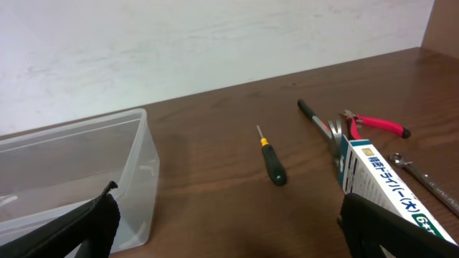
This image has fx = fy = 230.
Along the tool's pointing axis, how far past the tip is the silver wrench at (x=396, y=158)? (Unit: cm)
About 19.3 cm along the axis.
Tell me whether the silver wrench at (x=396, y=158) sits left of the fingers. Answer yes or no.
No.
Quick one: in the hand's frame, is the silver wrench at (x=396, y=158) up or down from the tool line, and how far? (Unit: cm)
Shift 9.3 cm down.
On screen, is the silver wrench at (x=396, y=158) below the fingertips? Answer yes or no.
No.
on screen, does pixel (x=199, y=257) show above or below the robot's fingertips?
Pixel (x=199, y=257) appears below the robot's fingertips in the frame.
